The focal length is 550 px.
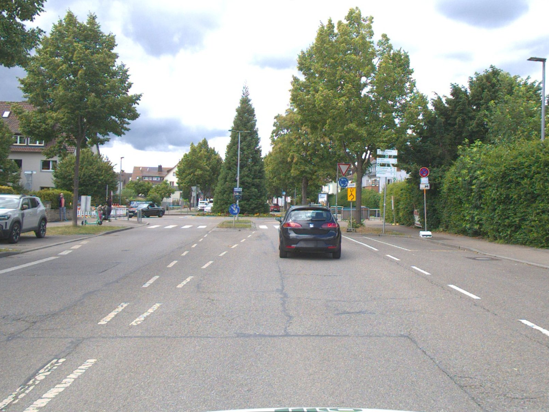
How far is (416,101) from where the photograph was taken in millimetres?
28202

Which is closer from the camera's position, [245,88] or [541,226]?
[541,226]

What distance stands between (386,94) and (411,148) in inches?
127

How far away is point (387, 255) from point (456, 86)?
15740mm

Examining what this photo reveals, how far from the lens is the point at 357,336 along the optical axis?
6.54 m

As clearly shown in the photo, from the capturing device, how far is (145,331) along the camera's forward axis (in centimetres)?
666

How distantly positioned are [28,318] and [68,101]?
2085cm

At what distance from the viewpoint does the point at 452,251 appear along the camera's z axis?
1816cm

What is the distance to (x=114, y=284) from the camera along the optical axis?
10.4 meters

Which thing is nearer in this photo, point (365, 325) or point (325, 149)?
point (365, 325)

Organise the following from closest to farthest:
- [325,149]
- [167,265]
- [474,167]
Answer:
[167,265], [474,167], [325,149]

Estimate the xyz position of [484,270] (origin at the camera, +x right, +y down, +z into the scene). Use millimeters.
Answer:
(4976, 1446, 13013)

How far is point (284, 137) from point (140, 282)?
6802cm

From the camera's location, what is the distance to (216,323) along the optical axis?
7126mm

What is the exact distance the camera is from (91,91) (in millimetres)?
27141

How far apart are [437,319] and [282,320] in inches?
82.9

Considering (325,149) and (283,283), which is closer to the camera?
(283,283)

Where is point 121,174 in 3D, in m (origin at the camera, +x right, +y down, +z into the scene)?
(-17.34, -3.41, 63.57)

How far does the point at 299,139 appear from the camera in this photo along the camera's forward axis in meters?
79.2

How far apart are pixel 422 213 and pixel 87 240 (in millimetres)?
17232

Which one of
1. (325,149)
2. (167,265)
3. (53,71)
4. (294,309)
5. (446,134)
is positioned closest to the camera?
(294,309)

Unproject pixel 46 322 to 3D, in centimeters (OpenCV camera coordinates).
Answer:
(-292, 142, 720)

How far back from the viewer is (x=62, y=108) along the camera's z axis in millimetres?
29063
